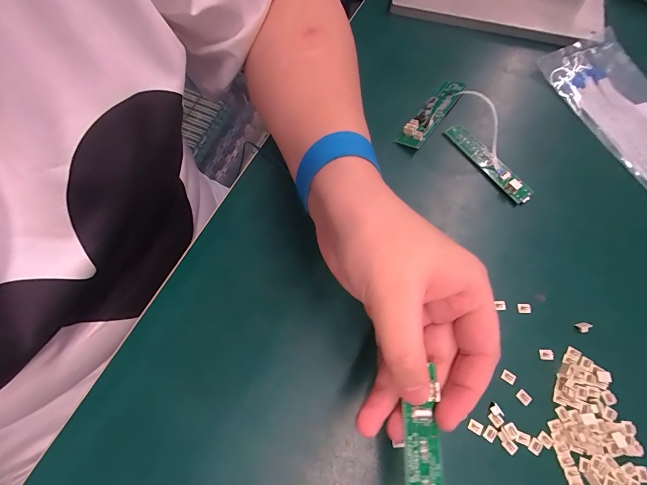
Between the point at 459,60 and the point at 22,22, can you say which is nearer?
the point at 22,22

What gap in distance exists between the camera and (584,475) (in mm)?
193

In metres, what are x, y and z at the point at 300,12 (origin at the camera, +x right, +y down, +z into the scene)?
(-0.016, -0.162, 0.230)

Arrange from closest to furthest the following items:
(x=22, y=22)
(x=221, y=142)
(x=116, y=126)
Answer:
(x=22, y=22), (x=116, y=126), (x=221, y=142)

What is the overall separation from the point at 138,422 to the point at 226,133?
0.596 m

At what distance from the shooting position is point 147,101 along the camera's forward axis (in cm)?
18.6

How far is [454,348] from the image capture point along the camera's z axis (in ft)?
0.537

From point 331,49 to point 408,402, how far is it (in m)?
0.221

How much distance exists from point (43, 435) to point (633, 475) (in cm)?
43.1

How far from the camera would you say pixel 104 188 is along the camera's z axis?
0.171 meters

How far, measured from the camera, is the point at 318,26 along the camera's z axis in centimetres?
22.8

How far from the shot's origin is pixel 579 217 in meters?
0.264

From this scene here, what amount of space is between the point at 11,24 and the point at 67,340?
190 millimetres

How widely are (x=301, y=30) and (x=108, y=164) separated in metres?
0.154

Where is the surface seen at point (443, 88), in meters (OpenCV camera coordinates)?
(0.111, -0.142, 0.301)

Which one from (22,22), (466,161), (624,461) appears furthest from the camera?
(466,161)

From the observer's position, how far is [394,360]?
0.139 m

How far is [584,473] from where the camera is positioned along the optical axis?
194 mm

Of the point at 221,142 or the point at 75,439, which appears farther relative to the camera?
the point at 221,142

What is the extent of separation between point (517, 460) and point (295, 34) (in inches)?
12.07

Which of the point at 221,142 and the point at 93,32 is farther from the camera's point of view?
the point at 221,142

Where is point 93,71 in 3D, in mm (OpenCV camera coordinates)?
(-114, -85, 162)

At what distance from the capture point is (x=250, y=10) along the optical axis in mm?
221
